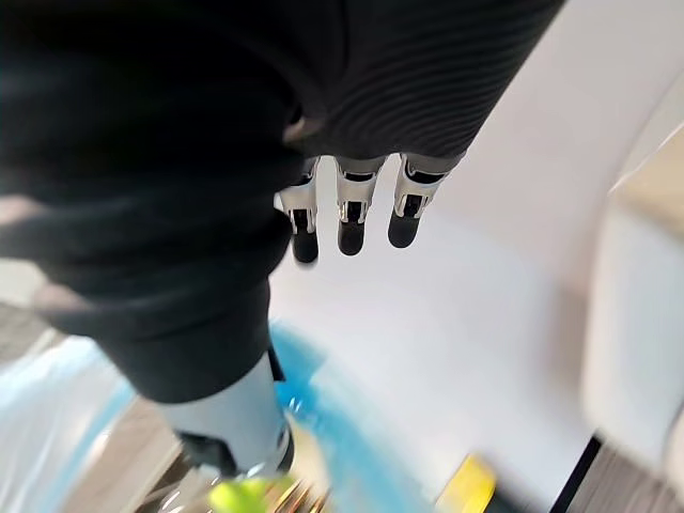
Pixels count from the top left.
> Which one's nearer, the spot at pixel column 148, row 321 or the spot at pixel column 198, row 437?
the spot at pixel column 148, row 321
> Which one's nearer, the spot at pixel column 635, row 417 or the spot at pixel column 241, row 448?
the spot at pixel column 241, row 448
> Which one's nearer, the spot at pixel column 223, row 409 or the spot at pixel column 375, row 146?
the spot at pixel column 375, row 146
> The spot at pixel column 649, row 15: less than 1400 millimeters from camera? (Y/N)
Y
